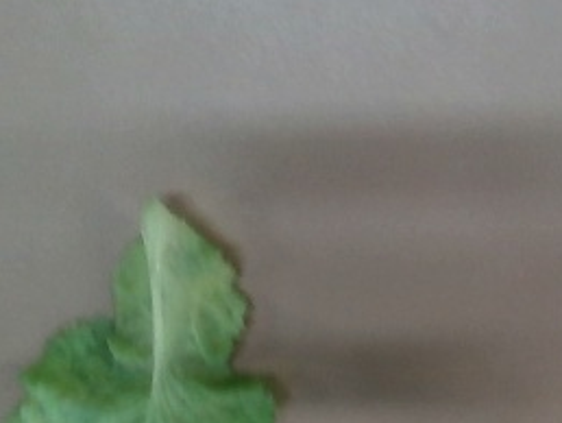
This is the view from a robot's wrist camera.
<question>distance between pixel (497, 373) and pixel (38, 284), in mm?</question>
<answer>216 millimetres.</answer>
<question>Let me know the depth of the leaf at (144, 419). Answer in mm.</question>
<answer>386 millimetres.</answer>
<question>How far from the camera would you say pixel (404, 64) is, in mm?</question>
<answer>362 millimetres.</answer>
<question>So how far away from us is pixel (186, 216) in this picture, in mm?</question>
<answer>385 millimetres.</answer>
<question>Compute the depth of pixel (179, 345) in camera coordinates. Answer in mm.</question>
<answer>378 millimetres.</answer>
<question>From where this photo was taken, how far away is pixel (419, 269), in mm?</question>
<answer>378 millimetres.</answer>
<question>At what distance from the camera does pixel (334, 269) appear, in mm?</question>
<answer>383 millimetres.</answer>
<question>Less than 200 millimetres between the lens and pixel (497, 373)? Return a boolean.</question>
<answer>False</answer>
